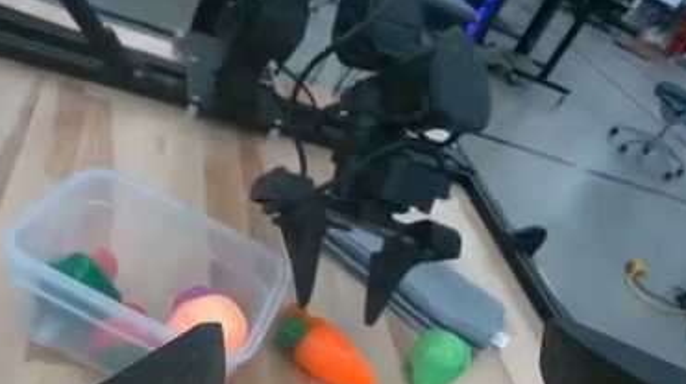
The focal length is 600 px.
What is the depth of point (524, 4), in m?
5.190
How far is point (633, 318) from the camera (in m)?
2.800
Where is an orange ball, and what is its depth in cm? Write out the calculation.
Location: (208, 309)
Edge pixels: (177, 305), (247, 331)
Apparent span = √((247 − 177)² + (331 − 305)²) = 75 px
Actual span ≈ 4.8 cm
Distance from the camera = focal length × actual span ÷ apparent span = 600 × 4.8 ÷ 75 = 38.4 cm
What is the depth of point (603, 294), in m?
2.854
